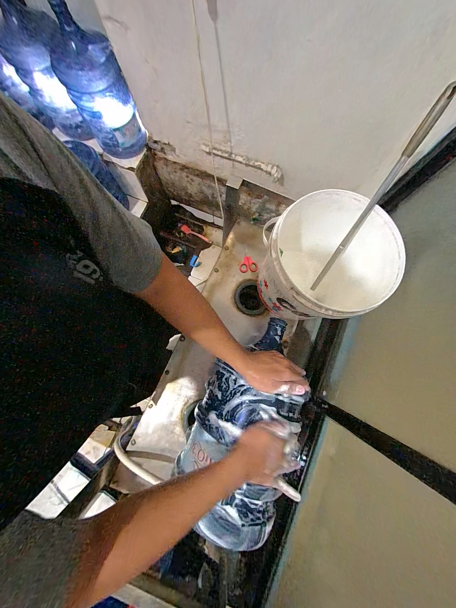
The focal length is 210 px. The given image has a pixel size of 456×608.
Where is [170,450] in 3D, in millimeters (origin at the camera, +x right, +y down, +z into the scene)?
(-181, 459, 650)

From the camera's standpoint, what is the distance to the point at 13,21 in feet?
1.693

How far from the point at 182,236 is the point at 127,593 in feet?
5.350

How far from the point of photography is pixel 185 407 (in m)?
0.677

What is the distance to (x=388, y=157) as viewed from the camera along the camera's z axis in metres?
0.849

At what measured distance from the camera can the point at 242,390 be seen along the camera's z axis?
1.531ft

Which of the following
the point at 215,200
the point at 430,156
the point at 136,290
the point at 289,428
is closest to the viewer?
the point at 136,290

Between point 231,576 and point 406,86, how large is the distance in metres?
1.510

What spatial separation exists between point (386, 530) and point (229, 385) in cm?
76.1

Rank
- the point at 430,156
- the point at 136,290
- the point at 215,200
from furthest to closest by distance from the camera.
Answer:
the point at 215,200
the point at 430,156
the point at 136,290

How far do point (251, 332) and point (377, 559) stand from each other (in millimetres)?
757

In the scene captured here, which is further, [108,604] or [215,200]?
[215,200]

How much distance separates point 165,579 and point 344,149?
141.9cm

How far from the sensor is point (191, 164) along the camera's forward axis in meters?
1.080

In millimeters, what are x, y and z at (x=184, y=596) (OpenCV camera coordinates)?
(-96, 645, 456)

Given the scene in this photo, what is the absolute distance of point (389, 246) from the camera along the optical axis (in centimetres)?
50.3

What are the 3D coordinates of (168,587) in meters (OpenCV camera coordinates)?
(-0.130, 0.623, 0.455)

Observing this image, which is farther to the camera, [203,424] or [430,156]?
[430,156]

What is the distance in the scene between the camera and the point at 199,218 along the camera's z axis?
1.511 metres

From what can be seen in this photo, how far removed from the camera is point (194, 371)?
2.325 feet

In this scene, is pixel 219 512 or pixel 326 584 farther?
pixel 326 584

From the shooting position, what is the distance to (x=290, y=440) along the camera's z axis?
0.435m

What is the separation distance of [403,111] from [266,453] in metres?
1.106
